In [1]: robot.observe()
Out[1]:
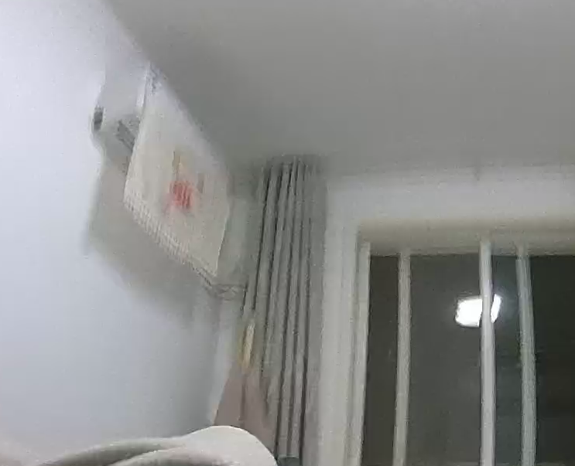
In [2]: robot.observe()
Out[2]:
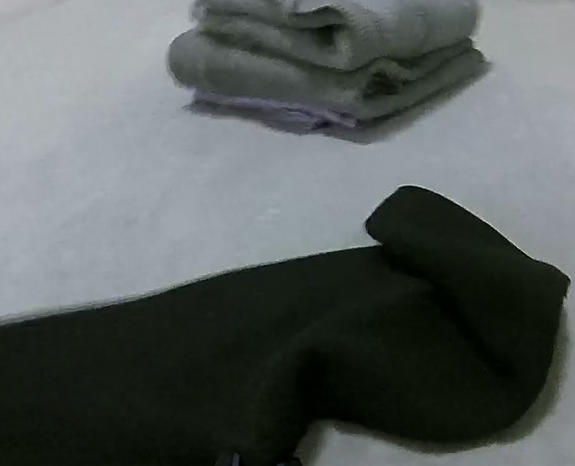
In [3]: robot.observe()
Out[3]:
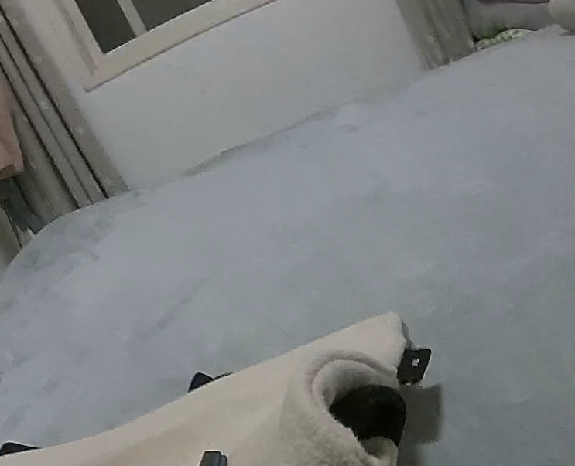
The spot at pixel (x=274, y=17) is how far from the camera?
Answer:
~2.39 meters
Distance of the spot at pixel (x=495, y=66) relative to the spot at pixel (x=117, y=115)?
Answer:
~1.81 meters
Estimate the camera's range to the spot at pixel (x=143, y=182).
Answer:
~2.51 meters
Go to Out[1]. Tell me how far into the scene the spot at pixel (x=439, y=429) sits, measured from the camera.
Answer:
~2.68 meters
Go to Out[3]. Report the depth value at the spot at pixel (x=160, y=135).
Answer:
~2.47 meters
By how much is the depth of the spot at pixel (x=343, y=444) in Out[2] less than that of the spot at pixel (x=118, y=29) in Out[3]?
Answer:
2.30 meters
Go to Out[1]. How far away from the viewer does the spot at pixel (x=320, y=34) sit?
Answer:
~2.43 meters
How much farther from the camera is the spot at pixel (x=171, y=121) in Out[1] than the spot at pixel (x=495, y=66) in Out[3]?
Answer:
1.26 meters
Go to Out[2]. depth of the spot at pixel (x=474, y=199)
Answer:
~0.29 meters
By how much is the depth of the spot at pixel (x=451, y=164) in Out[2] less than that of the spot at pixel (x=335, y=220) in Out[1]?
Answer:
2.91 meters
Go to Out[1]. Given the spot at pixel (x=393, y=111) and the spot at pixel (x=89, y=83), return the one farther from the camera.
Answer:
the spot at pixel (x=393, y=111)
